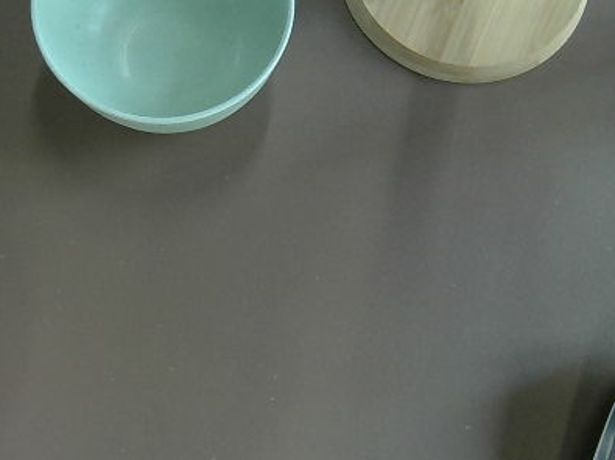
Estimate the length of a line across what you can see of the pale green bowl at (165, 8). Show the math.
Real size: about 13.1 cm
Opposite edges: (33, 21), (291, 21)
Size in the image = 291 - 33 = 258 px
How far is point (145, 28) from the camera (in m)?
0.414
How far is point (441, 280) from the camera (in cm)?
40.0
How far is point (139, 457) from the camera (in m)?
0.379
